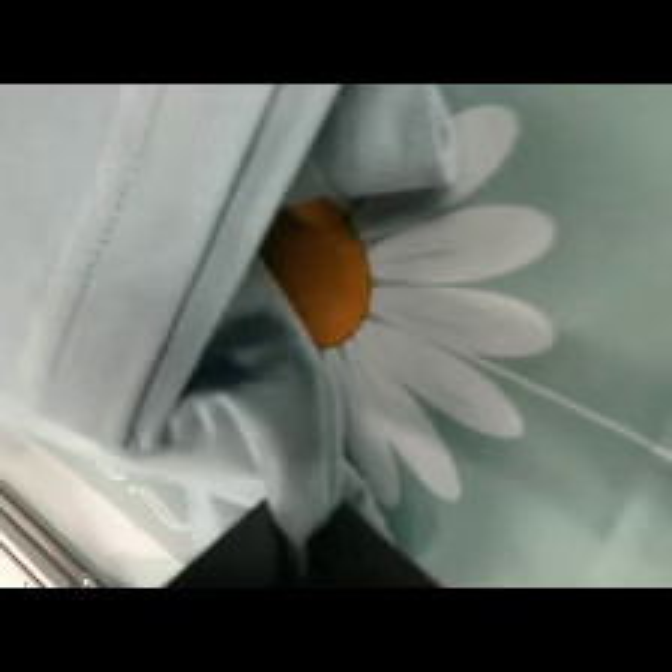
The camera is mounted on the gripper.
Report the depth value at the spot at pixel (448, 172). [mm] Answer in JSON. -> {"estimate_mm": 142}
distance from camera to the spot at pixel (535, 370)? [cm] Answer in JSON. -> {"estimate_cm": 14.7}
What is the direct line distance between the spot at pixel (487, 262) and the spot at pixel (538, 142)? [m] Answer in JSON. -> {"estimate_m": 0.026}
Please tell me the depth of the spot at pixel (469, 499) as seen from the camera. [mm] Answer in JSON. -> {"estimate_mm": 174}
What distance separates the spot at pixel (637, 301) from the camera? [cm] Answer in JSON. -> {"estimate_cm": 12.7}
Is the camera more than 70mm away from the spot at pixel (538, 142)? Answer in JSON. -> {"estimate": true}
